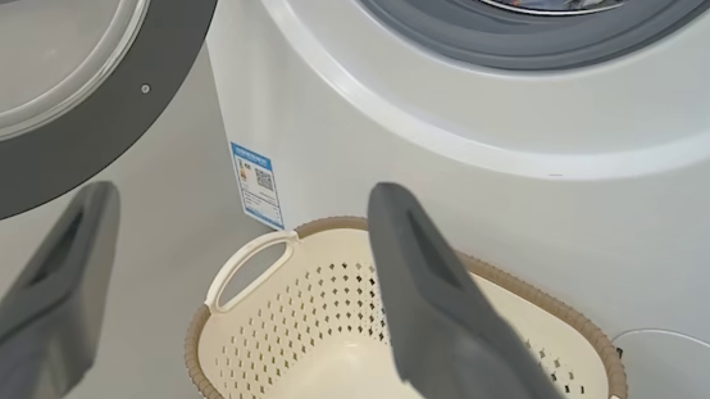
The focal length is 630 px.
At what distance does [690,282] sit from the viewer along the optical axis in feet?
1.507

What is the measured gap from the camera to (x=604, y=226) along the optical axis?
18.54 inches

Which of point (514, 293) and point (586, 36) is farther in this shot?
point (514, 293)

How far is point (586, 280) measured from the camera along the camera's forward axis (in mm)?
508

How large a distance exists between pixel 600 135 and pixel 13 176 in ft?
1.350

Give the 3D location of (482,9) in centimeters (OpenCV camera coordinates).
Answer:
(9.5, -14.2, 48.5)

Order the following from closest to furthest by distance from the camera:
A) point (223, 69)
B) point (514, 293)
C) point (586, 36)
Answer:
point (586, 36), point (514, 293), point (223, 69)

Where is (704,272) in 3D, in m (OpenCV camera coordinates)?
(0.211, 0.042, 0.449)

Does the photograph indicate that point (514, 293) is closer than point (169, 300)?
Yes

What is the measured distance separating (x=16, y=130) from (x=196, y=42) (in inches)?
6.27

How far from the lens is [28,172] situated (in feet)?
1.469

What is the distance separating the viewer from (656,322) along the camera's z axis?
494 mm

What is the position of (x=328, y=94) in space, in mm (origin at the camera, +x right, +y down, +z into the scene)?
(-22, -90, 550)

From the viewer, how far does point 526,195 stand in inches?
19.39

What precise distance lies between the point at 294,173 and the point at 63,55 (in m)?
0.282

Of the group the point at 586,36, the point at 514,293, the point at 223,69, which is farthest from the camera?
the point at 223,69

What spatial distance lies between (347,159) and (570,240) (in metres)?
0.190

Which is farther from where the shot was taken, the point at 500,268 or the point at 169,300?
the point at 169,300

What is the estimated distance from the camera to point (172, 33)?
47.4cm

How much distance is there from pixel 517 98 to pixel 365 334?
274mm

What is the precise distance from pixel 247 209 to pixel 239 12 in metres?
0.270

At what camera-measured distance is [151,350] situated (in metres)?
0.633

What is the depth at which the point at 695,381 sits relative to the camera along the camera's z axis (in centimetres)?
50.4
